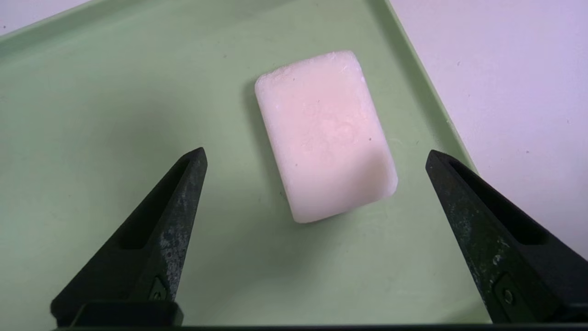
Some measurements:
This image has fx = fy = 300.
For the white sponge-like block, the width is 6 cm.
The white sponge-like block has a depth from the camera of 15 cm.
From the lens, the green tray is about 18 cm away.
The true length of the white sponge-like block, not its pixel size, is 8 cm.
